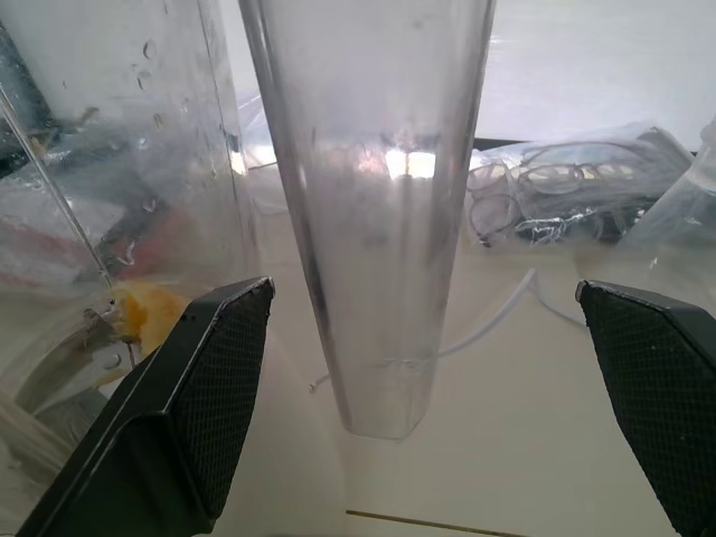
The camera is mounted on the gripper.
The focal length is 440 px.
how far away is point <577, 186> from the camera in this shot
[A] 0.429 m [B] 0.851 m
A
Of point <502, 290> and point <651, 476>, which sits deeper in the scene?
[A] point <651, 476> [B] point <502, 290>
B
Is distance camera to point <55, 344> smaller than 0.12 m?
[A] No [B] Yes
A
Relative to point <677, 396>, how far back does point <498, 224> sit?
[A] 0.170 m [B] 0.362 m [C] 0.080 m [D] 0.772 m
B
